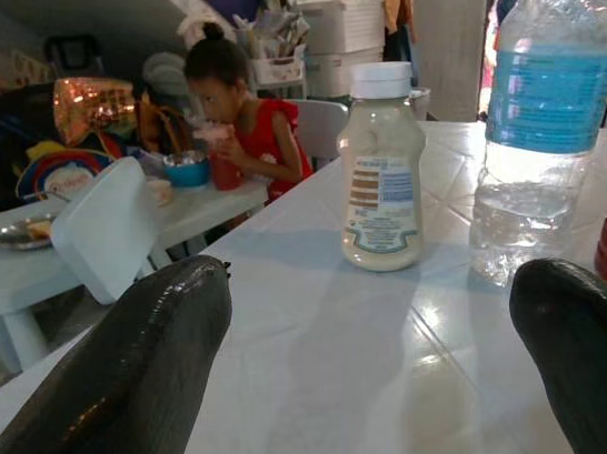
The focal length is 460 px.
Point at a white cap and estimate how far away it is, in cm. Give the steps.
Pixel: (375, 80)
Endpoints: (352, 80), (409, 80)
Span in the image = 409 - 352 = 57 px
Physical span ≈ 3.6 cm
Distance = focal length * physical span / span in the image = 460 * 3.6 / 57 = 29.1 cm
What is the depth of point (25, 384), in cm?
23.9
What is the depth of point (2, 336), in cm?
114.8
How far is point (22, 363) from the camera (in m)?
0.928
